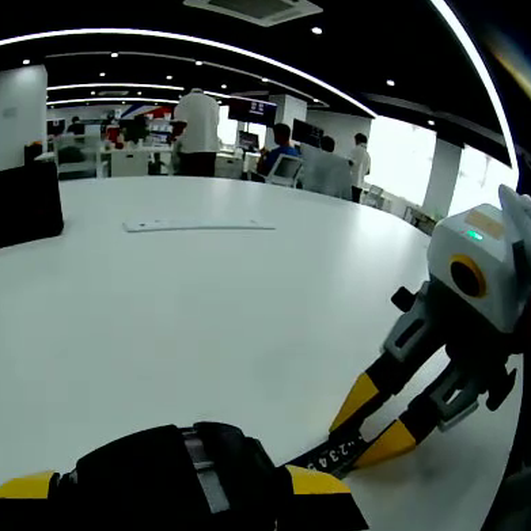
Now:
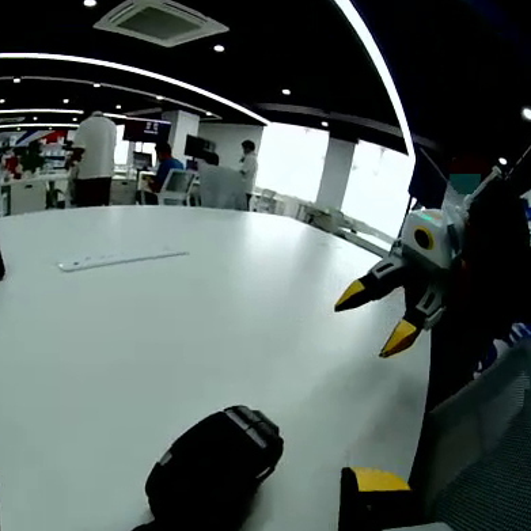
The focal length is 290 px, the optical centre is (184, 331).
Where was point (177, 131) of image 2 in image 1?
[284, 114]
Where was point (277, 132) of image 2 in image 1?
[385, 126]
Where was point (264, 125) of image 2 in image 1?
[371, 118]
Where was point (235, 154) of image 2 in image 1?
[346, 146]
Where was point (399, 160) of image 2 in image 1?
[504, 173]
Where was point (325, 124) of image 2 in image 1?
[431, 123]
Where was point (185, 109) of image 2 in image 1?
[291, 93]
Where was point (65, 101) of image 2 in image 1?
[169, 77]
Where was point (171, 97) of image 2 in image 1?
[275, 79]
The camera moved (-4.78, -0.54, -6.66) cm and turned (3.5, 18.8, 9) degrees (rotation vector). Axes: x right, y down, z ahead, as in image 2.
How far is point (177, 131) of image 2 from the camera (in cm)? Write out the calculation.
In image 1: (284, 114)
Lens distortion: too large to triangulate
Depth ≈ 477.9 cm
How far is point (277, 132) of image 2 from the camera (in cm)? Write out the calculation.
In image 1: (385, 126)
Lens distortion: too large to triangulate
Depth ≈ 455.9 cm
